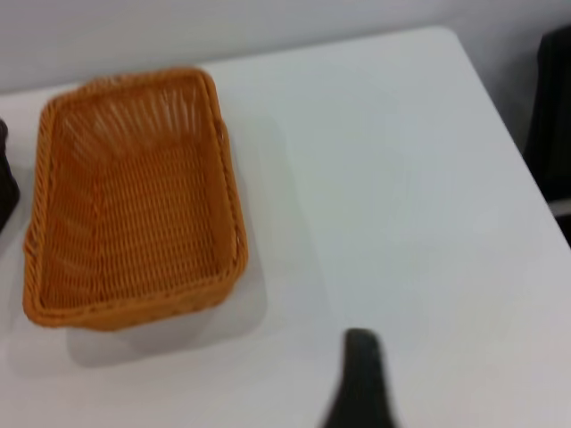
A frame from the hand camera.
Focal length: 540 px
**Question:** Can I get the width of the orange-tan basket? A rough figure will do.
**Answer:** 190 millimeters

**Question:** Estimate the camera's range to the orange-tan basket. A rough figure will do.
**Answer:** 608 millimeters

